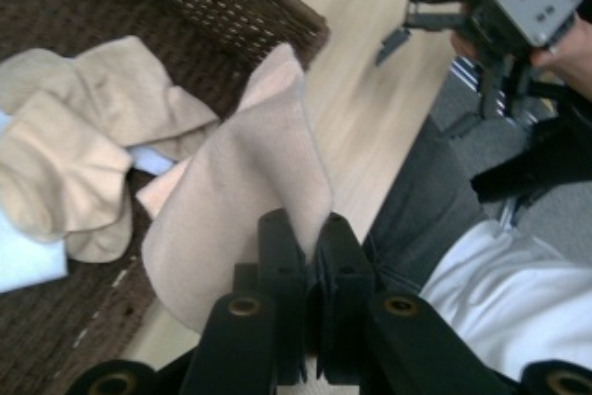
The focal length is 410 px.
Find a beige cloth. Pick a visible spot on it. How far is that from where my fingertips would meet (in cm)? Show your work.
Where the fingertips would meet: at (295, 243), depth ≈ 11.4 cm
Beige cloth: at (94, 103), depth ≈ 31.0 cm
Ahead = object depth − fingertip depth = 31.0 − 11.4 = 19.6 cm
Right of the fingertips ≈ -13.8 cm
Down from the fingertips ≈ -9.5 cm
Total distance = √(ahead² + right² + down²) = √(19.6² + (-13.8)² + (-9.5)²) = 25.8 cm
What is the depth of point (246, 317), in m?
0.068
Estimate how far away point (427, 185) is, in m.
0.523
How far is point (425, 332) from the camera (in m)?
0.065
